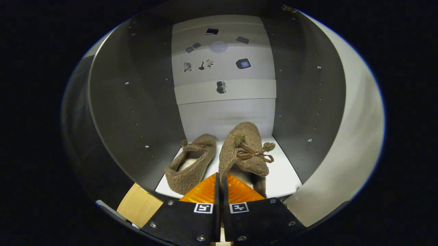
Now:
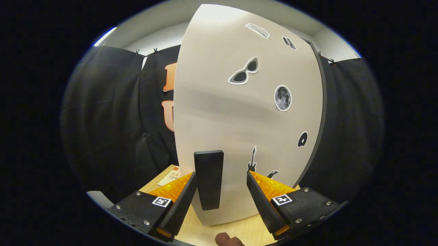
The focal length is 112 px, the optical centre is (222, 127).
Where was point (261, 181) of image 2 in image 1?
moved
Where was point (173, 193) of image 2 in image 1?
moved
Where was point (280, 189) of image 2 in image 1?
moved
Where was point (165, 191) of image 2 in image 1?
moved
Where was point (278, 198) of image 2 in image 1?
on the gripper
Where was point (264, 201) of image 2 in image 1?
on the gripper
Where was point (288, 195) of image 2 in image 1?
on the gripper
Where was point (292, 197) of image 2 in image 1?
on the gripper
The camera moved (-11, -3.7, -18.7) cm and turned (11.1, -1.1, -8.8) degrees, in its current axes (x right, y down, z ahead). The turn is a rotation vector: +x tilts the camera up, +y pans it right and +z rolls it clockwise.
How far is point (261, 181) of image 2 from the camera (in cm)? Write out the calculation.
Match in image 1: it moved, so can't triangulate
Estimated depth ≈ 11.8 cm
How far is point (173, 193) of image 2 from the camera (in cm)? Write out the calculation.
Match in image 1: it moved, so can't triangulate
Estimated depth ≈ 9.0 cm
